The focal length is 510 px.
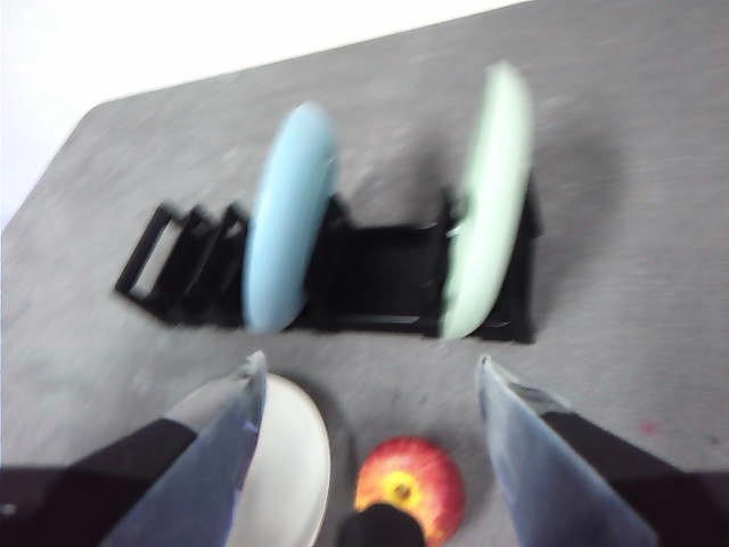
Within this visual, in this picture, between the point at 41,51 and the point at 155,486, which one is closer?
the point at 155,486

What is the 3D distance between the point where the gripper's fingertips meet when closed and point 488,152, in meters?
0.180

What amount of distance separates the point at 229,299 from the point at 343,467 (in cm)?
21.3

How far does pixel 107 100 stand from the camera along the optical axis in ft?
3.198

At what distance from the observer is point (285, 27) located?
757mm

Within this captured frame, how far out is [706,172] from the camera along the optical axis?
42.6 centimetres

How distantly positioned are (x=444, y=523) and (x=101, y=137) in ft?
2.826

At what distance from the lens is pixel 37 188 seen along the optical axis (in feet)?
2.884

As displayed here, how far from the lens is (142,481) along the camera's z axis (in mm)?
74

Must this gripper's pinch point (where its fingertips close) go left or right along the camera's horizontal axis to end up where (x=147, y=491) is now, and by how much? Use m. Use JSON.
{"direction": "left", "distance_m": 0.032}

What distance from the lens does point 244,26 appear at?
0.772m

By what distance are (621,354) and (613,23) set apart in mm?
390

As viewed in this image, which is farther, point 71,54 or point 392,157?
point 71,54

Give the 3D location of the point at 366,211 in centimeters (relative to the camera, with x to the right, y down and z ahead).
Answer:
(-0.8, -6.6, 55.5)

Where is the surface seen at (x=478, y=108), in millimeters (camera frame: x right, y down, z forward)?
(117, -182, 572)

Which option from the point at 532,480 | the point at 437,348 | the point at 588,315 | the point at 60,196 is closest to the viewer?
the point at 532,480

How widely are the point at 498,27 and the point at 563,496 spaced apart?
0.656 meters

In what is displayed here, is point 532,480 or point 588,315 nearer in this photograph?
point 532,480

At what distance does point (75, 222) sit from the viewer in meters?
0.767

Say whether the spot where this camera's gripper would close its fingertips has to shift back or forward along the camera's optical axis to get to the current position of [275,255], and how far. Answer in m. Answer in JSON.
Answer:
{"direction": "forward", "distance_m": 0.216}

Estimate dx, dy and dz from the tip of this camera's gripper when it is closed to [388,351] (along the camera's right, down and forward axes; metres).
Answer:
(0.014, 0.044, 0.317)

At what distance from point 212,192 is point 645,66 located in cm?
52.1

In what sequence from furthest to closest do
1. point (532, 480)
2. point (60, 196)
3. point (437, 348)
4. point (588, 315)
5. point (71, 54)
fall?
1. point (71, 54)
2. point (60, 196)
3. point (437, 348)
4. point (588, 315)
5. point (532, 480)

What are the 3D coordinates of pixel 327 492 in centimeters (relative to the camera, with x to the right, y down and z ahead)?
(-3.5, 16.7, 39.1)

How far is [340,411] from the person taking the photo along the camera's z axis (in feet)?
1.436

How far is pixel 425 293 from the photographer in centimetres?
44.9

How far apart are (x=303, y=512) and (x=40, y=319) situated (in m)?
0.484
